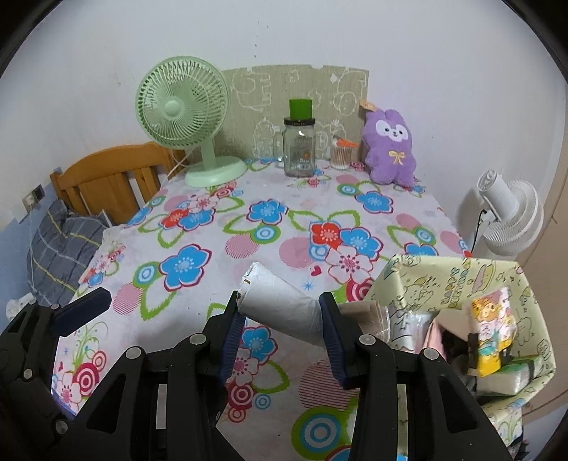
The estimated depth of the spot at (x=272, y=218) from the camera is 380 millimetres.
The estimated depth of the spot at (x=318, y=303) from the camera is 110 millimetres.
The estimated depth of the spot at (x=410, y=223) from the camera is 356 millimetres.
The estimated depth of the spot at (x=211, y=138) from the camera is 412 millimetres.
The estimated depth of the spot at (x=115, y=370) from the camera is 51 millimetres.
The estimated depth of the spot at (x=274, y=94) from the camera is 490 millimetres.
